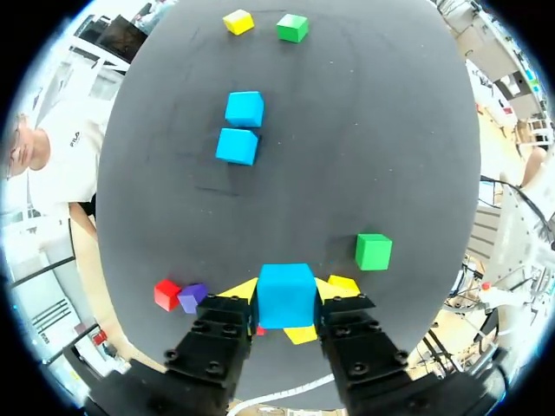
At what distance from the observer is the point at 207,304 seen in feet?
0.222

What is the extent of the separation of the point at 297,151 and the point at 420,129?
161 millimetres

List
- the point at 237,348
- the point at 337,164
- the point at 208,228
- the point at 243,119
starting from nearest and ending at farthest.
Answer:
the point at 237,348
the point at 243,119
the point at 337,164
the point at 208,228

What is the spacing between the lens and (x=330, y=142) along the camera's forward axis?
0.178 metres

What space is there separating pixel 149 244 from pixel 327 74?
13.04 inches

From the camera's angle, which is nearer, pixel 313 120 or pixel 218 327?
pixel 218 327

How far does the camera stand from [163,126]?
190 mm

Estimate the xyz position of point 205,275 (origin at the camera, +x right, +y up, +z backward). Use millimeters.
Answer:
(-104, -82, -209)

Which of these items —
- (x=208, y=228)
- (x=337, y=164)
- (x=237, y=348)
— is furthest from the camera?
(x=208, y=228)

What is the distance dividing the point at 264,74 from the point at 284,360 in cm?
40.4

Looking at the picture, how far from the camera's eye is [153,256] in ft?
0.705

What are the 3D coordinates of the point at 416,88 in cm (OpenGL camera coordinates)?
(17.6, 16.6, -15.5)

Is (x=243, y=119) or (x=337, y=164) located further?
(x=337, y=164)

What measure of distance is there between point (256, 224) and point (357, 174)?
12.1 centimetres

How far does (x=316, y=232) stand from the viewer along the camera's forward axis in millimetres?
191

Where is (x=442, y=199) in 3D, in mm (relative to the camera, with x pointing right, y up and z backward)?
(203, 16, -171)

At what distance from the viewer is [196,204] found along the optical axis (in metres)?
0.199

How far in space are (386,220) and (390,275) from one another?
0.071 metres

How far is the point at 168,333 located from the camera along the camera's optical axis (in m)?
0.236

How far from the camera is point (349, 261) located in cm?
19.2

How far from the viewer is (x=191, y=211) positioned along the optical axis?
0.657 feet

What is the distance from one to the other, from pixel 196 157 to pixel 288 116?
11.6 centimetres

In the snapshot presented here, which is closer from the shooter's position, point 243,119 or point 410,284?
point 243,119
